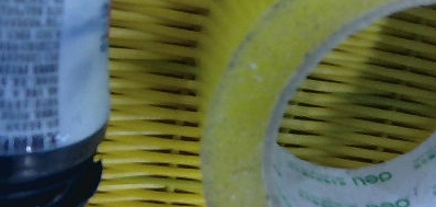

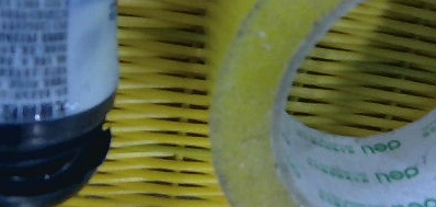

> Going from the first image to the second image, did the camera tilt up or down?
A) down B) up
A)
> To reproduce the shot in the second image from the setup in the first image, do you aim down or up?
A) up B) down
B)
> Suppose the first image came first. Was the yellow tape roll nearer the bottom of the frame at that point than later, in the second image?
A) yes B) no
A)
